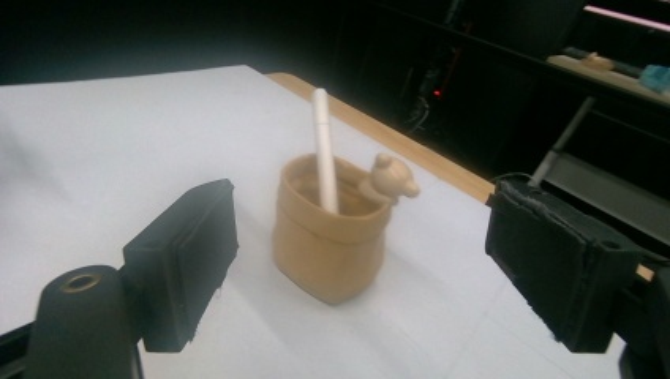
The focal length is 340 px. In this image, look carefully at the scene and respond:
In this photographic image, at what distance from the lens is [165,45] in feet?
2.296

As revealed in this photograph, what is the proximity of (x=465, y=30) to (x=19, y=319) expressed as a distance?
199.7cm

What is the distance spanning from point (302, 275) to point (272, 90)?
37.1 cm

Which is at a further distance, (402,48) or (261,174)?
(402,48)

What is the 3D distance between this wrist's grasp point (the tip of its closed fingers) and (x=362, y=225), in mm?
95

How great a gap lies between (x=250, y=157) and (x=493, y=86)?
1549 mm

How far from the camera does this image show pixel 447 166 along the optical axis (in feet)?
1.618

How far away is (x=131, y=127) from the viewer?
1.213ft

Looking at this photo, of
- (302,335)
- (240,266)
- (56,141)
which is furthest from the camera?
(56,141)

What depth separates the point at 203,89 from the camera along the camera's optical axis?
1.593ft

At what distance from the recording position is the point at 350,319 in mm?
237

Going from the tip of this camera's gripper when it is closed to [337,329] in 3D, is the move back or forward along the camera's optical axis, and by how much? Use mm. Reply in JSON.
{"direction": "forward", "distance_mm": 116}

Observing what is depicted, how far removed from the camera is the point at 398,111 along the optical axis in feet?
6.064

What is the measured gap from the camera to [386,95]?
171.8 cm

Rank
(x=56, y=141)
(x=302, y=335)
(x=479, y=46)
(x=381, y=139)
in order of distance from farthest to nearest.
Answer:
1. (x=479, y=46)
2. (x=381, y=139)
3. (x=56, y=141)
4. (x=302, y=335)

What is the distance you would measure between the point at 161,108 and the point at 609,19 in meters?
1.552

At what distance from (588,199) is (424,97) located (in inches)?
36.32

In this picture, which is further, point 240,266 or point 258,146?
point 258,146

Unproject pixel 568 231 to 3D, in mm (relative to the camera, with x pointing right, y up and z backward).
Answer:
(48, -9, -70)

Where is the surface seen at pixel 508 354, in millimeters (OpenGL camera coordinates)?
(122, -117, -241)

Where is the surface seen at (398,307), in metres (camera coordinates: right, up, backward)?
(0.048, -0.087, -0.253)

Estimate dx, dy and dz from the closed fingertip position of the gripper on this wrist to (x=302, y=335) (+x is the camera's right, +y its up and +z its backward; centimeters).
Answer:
(-2.9, -8.7, -10.7)

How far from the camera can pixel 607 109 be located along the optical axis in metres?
1.318

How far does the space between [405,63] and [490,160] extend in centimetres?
62.2

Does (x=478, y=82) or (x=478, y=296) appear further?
(x=478, y=82)

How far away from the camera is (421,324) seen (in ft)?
0.804

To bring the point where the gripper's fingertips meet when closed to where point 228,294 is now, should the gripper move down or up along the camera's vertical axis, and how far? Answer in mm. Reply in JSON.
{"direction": "down", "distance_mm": 65}
